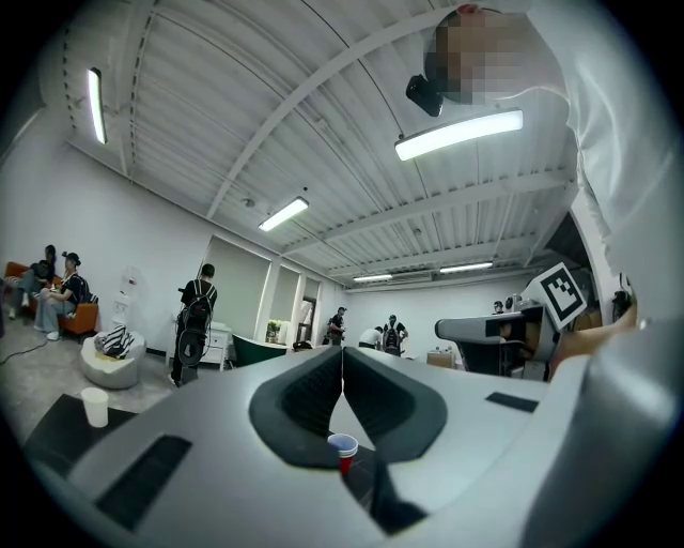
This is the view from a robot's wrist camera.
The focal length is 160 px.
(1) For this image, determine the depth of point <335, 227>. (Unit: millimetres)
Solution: I'd estimate 2938 millimetres.
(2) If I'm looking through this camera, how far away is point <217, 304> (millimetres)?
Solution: It's roughly 2789 millimetres from the lens.
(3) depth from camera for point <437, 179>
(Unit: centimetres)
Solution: 167.7 centimetres, roughly.
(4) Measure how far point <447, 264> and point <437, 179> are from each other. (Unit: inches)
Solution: Just about 112.0 inches.
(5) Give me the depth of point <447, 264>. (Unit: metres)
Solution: About 3.822 metres from the camera.
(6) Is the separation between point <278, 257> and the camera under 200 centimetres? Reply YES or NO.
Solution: NO
